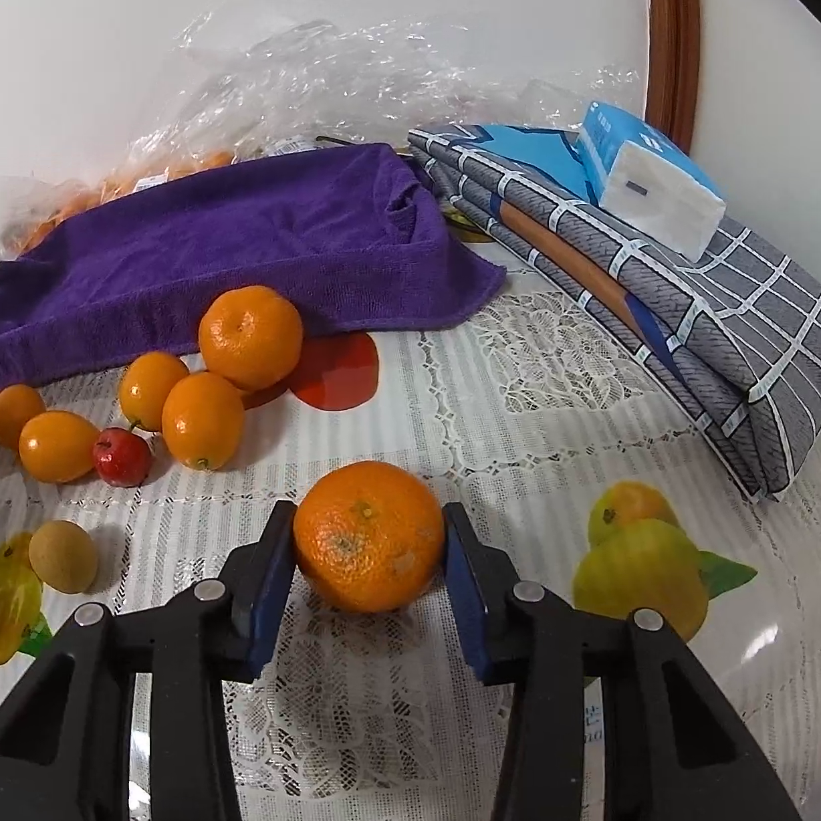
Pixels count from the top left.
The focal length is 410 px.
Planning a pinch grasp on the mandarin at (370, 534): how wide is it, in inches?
~1.5 inches
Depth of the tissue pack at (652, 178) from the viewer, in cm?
~18.1 centimetres
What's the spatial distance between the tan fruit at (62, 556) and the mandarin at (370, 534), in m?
~0.109 metres
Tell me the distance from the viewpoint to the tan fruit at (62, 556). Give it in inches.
~4.2 inches
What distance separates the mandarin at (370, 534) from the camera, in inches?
~3.7 inches
